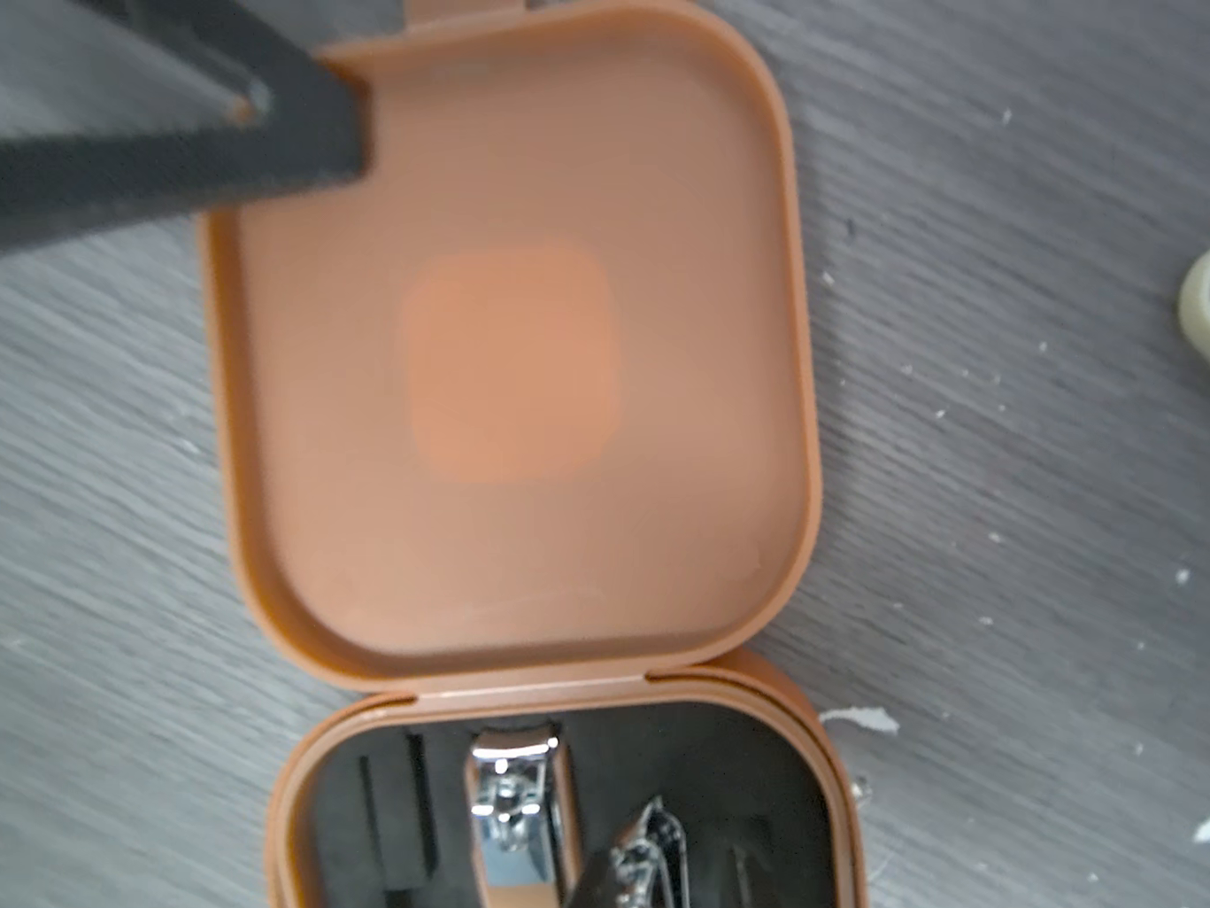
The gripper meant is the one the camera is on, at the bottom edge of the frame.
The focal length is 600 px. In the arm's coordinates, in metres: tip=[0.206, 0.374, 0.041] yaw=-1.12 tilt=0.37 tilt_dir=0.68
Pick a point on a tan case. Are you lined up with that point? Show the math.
Tan case: pixel (509, 552)
Spot straight below the gripper: (702, 838)
Offset right in the image ≈ -0.038 m
Offset up in the image ≈ 0.045 m
Image right, in the arm's axes = (cos(yaw), sin(yaw)) = (cos(-1.12), sin(-1.12)) = (0.436, -0.900)
Image up, in the arm's axes = (-sin(yaw), cos(yaw)) = (0.900, 0.436)
Move = offset right × image right + offset up × image up = -0.038 × (0.436, -0.900) + 0.045 × (0.900, 0.436) = (0.024, 0.054) m
Goal = tip + move = (0.206, 0.374) + (0.024, 0.054) = (0.230, 0.428) m
Length of the move = √(0.024² + 0.054²) = 0.059 m
Lined up (within 0.02 m)? 0.059 ≥ 0.02, so no
